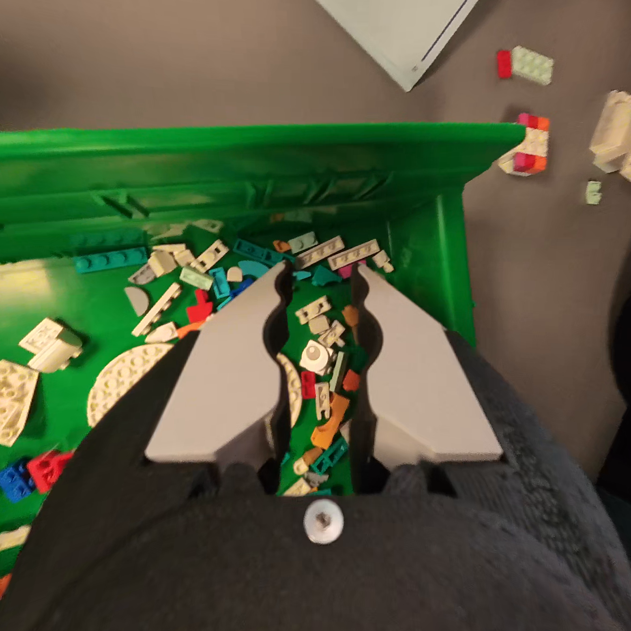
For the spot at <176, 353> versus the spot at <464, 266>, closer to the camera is the spot at <176, 353>.
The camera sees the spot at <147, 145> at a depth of 8.0 cm.
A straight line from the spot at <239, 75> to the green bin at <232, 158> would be 12.4 cm long.
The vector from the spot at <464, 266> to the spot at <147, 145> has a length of 14.4 cm.
